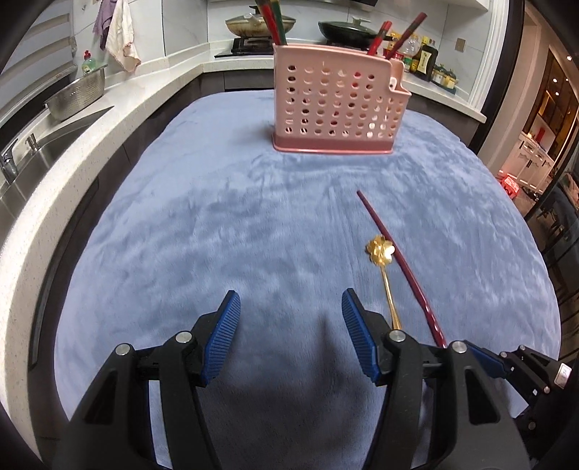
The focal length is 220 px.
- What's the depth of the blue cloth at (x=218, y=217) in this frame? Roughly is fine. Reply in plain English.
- Depth: 204 mm.
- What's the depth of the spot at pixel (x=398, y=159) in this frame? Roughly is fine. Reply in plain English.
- Depth: 288 mm.
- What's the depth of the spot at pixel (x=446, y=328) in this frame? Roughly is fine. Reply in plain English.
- Depth: 146 mm.
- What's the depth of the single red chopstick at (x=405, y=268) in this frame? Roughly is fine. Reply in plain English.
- Depth: 181 mm.
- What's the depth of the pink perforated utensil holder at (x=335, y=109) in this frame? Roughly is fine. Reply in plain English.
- Depth: 238 mm.
